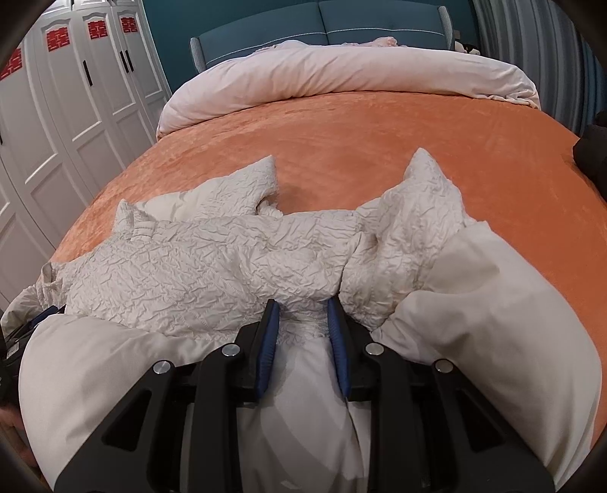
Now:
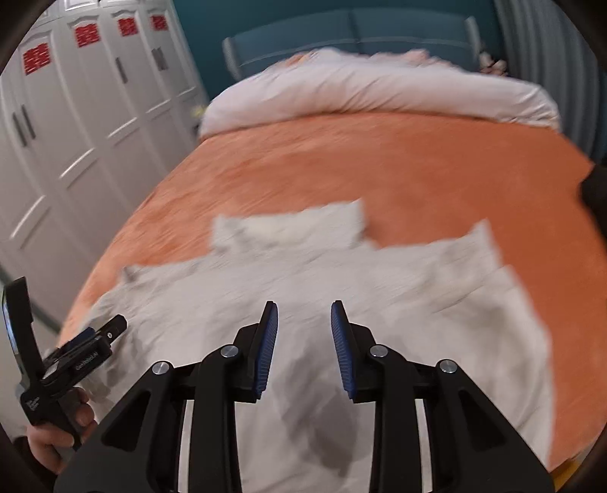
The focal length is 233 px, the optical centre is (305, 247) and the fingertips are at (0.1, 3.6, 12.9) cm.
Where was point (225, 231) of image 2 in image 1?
[120, 214]
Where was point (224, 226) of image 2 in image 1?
[120, 210]
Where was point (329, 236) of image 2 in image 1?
[225, 204]
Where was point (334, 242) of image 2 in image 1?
[229, 211]
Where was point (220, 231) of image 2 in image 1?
[118, 215]
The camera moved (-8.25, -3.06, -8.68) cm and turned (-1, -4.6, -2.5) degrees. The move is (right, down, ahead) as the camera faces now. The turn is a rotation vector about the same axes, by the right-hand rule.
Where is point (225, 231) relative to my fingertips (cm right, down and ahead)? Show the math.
Match in image 1: (120, 214)
Lens distortion: too large to triangulate
Depth by eye: about 31.2 cm
Right of the camera: about -11.2 cm
Down from the camera: about -2.2 cm
Offset = (right, down, depth) - fingertips = (-11.2, -2.2, 31.2) - (0.1, 3.6, 12.9) = (-11.3, -5.8, 18.3) cm
Between the fingers? no
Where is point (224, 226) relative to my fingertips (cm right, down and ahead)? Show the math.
Match in image 1: (120, 210)
Lens distortion: too large to triangulate
Depth by eye: about 31.8 cm
Right of the camera: about -11.6 cm
Down from the camera: about -2.9 cm
Offset = (right, down, depth) - fingertips = (-11.6, -2.9, 31.8) - (0.1, 3.6, 12.9) = (-11.7, -6.5, 18.9) cm
Between the fingers? no
